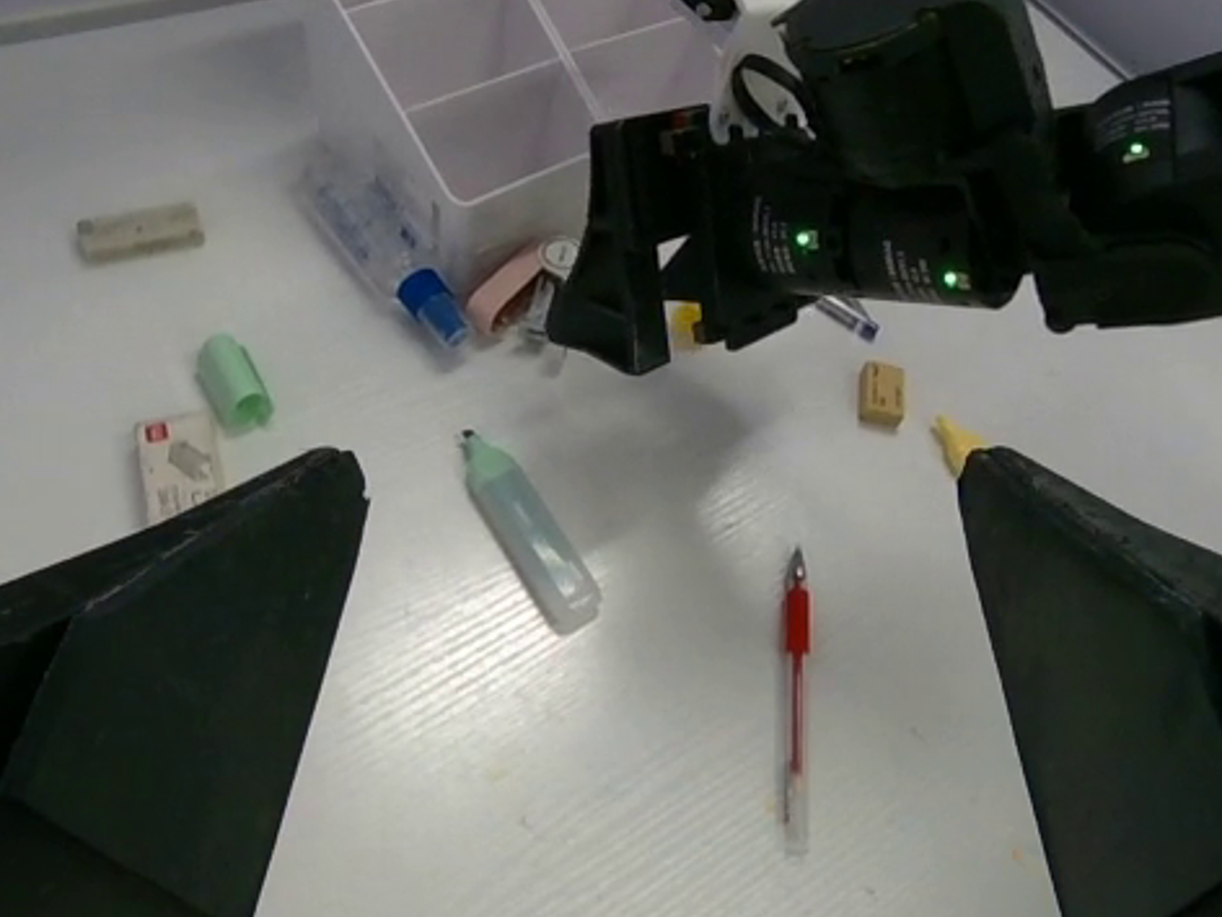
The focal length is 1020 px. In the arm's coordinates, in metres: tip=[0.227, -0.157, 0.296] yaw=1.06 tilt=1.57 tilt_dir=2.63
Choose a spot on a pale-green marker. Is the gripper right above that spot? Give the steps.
Pale-green marker: pixel (516, 511)
Where the gripper would land: (515, 888)
Error right in the image ≈ -0.017 m
Error up in the image ≈ 0.149 m
Image right, in the arm's axes = (cos(yaw), sin(yaw)) = (cos(1.06), sin(1.06)) = (0.489, 0.872)
Image up, in the arm's axes = (-sin(yaw), cos(yaw)) = (-0.872, 0.489)
Move = error right × image right + error up × image up = -0.017 × (0.489, 0.872) + 0.149 × (-0.872, 0.489) = (-0.138, 0.058) m
Target = tip + move = (0.227, -0.157) + (-0.138, 0.058) = (0.089, -0.099) m
Length of the move = √((-0.138)² + 0.058²) = 0.150 m
Lined up (within 0.02 m)? 0.150 ≥ 0.02, so no
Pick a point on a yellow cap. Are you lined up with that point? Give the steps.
Yellow cap: pixel (946, 426)
Where the gripper would land: (515, 888)
Error right in the image ≈ 0.203 m
Error up in the image ≈ 0.232 m
Image right, in the arm's axes = (cos(yaw), sin(yaw)) = (cos(1.06), sin(1.06)) = (0.489, 0.872)
Image up, in the arm's axes = (-sin(yaw), cos(yaw)) = (-0.872, 0.489)
Move = error right × image right + error up × image up = 0.203 × (0.489, 0.872) + 0.232 × (-0.872, 0.489) = (-0.103, 0.290) m
Target = tip + move = (0.227, -0.157) + (-0.103, 0.290) = (0.124, 0.133) m
Length of the move = √((-0.103)² + 0.290²) = 0.308 m
Lined up (within 0.02 m)? 0.308 ≥ 0.02, so no
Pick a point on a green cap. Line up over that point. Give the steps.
Green cap: pixel (234, 387)
Where the gripper would land: (515, 888)
Error right in the image ≈ -0.147 m
Error up in the image ≈ 0.188 m
Image right, in the arm's axes = (cos(yaw), sin(yaw)) = (cos(1.06), sin(1.06)) = (0.489, 0.872)
Image up, in the arm's axes = (-sin(yaw), cos(yaw)) = (-0.872, 0.489)
Move = error right × image right + error up × image up = -0.147 × (0.489, 0.872) + 0.188 × (-0.872, 0.489) = (-0.236, -0.036) m
Target = tip + move = (0.227, -0.157) + (-0.236, -0.036) = (-0.009, -0.193) m
Length of the move = √((-0.236)² + (-0.036)²) = 0.239 m
Lined up before the move (within 0.02 m)? 0.239 ≥ 0.02, so no
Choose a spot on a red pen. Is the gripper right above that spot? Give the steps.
Red pen: pixel (798, 602)
Where the gripper would land: (515, 888)
Error right in the image ≈ 0.113 m
Error up in the image ≈ 0.121 m
Image right, in the arm's axes = (cos(yaw), sin(yaw)) = (cos(1.06), sin(1.06)) = (0.489, 0.872)
Image up, in the arm's axes = (-sin(yaw), cos(yaw)) = (-0.872, 0.489)
Move = error right × image right + error up × image up = 0.113 × (0.489, 0.872) + 0.121 × (-0.872, 0.489) = (-0.050, 0.158) m
Target = tip + move = (0.227, -0.157) + (-0.050, 0.158) = (0.177, 0.001) m
Length of the move = √((-0.050)² + 0.158²) = 0.166 m
Lined up (within 0.02 m)? 0.166 ≥ 0.02, so no
